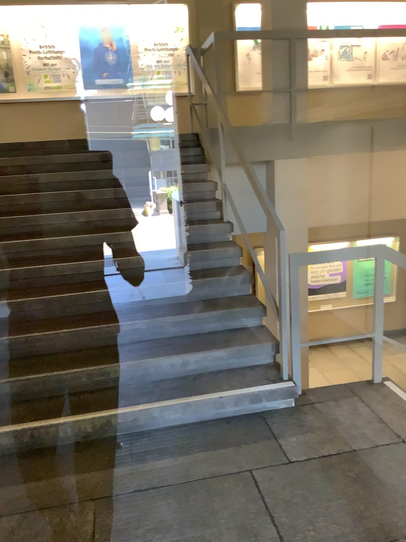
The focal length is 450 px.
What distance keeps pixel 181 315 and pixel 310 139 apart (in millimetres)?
2773

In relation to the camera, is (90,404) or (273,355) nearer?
(90,404)

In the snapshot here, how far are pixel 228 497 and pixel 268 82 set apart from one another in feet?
13.1

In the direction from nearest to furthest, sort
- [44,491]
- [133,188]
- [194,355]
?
[44,491], [194,355], [133,188]

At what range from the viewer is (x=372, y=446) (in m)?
2.38

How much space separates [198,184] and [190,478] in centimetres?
285

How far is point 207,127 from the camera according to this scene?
176 inches

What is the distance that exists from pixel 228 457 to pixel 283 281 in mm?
1097

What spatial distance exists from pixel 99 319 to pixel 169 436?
1.39 meters

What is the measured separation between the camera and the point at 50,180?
43.7 inches

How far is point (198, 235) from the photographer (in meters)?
3.89

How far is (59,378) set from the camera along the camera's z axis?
106 inches

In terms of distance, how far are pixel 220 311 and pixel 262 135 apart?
230cm

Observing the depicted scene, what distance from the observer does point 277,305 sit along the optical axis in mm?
2953

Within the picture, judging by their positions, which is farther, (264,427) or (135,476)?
(264,427)

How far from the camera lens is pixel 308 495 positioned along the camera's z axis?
2084mm

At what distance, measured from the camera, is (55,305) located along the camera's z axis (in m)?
1.38

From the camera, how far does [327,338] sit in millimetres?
2977

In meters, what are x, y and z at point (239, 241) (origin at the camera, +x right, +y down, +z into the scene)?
(0.30, -0.19, 3.62)

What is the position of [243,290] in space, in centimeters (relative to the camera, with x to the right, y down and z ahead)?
(32, 19, 345)

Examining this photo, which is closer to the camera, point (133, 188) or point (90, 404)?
point (90, 404)

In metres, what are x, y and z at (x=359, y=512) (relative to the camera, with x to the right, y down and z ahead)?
(0.69, 1.09, 1.97)

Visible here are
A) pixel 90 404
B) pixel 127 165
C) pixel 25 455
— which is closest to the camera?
pixel 25 455
